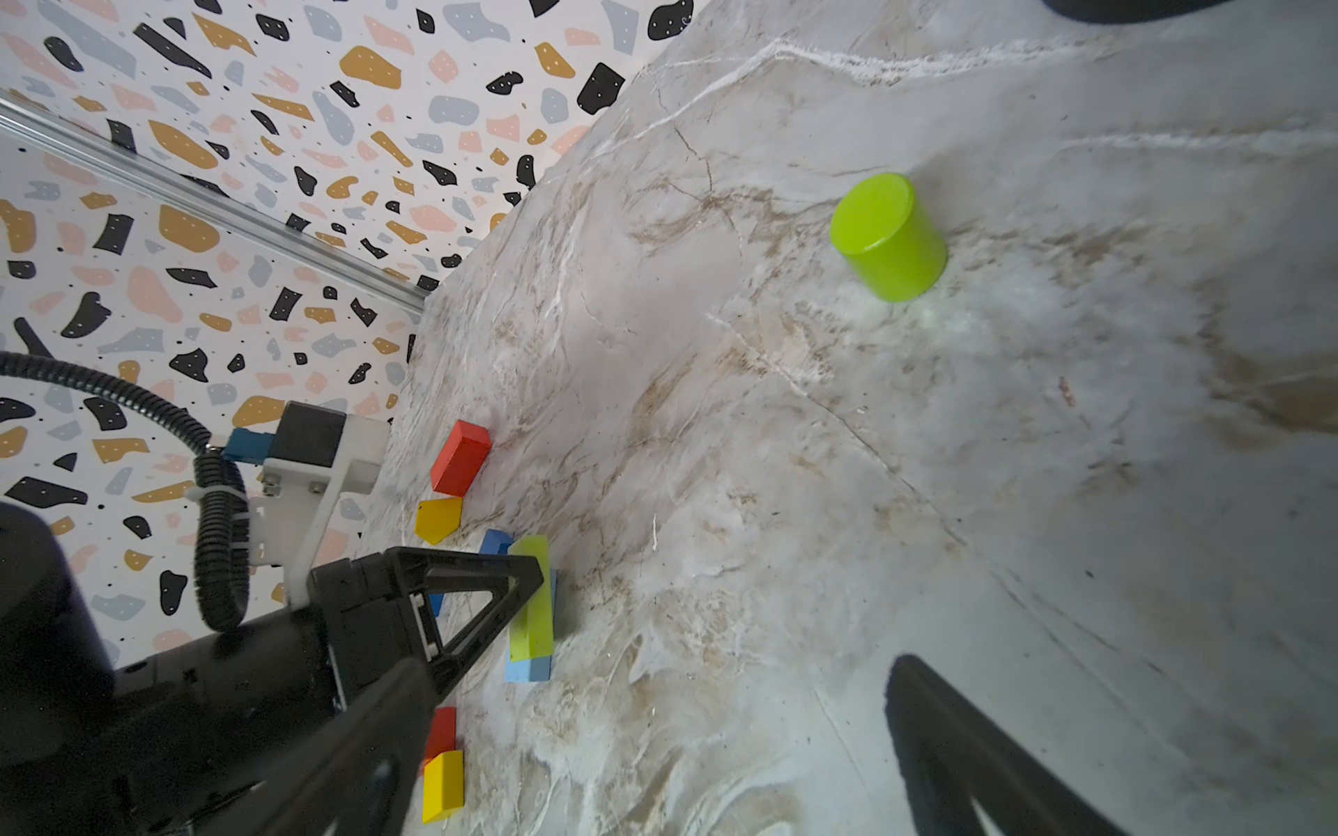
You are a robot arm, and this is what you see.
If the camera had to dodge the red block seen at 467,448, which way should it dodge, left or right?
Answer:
Right
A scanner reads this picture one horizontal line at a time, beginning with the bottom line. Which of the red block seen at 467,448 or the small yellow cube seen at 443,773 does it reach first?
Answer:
The small yellow cube
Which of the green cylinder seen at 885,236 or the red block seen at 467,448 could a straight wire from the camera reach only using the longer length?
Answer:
The red block
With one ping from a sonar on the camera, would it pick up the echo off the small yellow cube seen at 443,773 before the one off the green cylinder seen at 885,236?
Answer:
No
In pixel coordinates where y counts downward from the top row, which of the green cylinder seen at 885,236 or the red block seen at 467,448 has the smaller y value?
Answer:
The green cylinder
